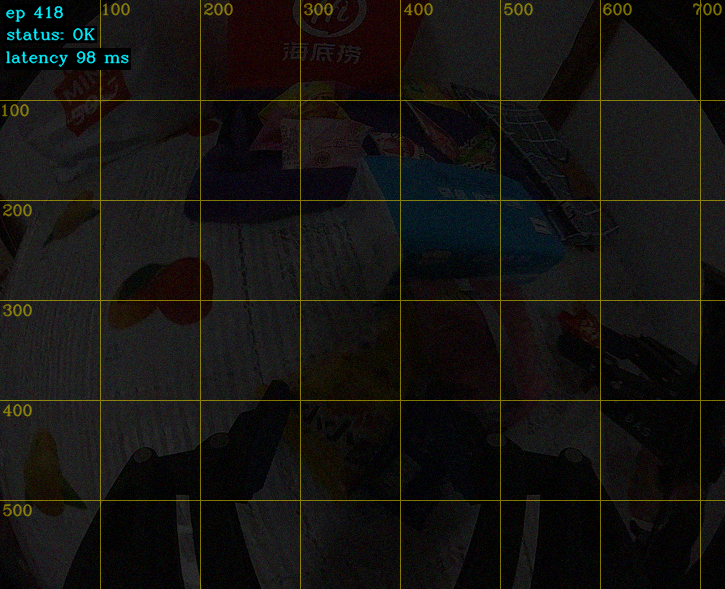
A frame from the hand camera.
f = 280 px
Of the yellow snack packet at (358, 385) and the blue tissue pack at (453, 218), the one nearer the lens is the yellow snack packet.
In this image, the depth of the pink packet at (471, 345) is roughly 133 mm.
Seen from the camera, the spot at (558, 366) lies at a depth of 185 mm.
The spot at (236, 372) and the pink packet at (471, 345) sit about 126 mm from each other.
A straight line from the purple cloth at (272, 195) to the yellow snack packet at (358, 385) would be 137 mm long.
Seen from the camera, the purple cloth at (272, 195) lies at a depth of 172 mm.
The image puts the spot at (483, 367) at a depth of 132 mm.
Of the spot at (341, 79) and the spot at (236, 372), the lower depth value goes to the spot at (236, 372).
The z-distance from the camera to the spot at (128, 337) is 131 mm.
